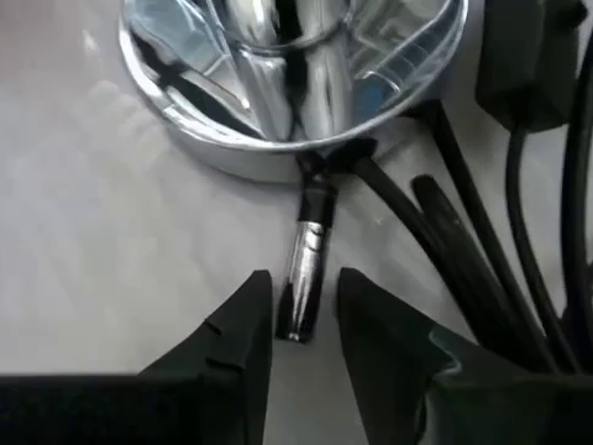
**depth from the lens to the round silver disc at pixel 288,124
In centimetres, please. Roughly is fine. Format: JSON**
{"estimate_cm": 10}

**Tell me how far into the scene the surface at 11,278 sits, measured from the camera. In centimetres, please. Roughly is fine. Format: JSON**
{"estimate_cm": 11}

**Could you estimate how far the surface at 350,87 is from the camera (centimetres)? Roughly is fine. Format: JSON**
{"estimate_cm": 10}

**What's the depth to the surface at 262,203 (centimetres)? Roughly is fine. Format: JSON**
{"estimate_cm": 12}

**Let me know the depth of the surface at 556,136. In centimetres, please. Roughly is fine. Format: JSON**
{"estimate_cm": 12}

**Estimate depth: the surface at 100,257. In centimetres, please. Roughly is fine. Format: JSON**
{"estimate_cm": 11}

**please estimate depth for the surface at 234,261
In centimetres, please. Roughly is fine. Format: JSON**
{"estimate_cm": 11}

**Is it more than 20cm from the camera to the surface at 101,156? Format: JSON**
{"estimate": false}

